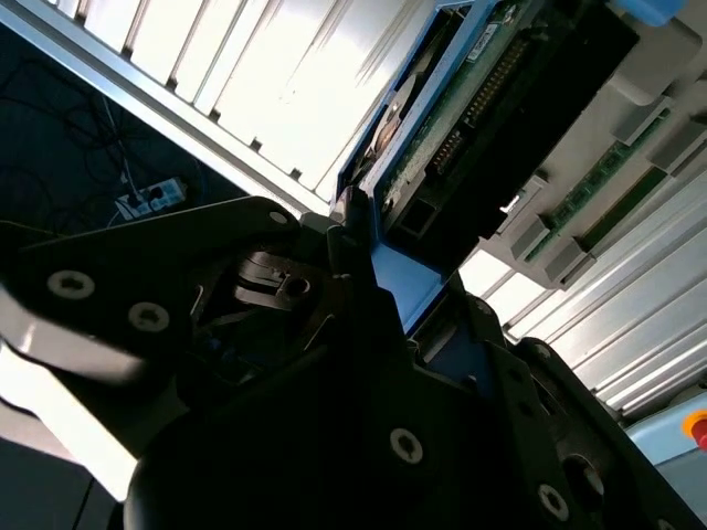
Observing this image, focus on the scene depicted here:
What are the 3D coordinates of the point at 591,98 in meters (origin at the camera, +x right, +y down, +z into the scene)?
(0.059, -0.041, 0.107)

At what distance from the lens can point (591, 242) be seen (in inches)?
13.64

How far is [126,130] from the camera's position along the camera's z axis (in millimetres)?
1244

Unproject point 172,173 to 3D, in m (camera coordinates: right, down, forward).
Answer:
(-0.533, -0.264, 1.292)

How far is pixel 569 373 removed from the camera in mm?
116

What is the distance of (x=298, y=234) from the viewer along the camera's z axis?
0.12m

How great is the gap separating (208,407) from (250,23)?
1.062 ft

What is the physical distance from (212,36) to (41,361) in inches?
12.73

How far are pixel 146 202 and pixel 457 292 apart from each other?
137.2 cm

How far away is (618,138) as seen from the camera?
0.30 meters

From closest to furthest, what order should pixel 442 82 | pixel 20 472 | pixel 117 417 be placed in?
pixel 117 417, pixel 442 82, pixel 20 472

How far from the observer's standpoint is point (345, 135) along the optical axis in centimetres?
34.8

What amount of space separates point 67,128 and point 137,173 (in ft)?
0.74

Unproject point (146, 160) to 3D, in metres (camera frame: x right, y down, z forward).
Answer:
(-0.607, -0.301, 1.280)

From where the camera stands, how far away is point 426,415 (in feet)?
0.24

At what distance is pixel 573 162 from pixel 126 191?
4.363 ft

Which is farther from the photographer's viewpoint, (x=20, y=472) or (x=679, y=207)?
(x=20, y=472)

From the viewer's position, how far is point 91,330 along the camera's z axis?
0.207ft

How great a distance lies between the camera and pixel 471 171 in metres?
0.12

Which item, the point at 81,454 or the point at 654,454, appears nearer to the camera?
the point at 81,454

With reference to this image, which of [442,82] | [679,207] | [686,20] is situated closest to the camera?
[442,82]

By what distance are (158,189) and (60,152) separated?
1.029ft

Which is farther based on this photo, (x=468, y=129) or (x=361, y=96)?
(x=361, y=96)
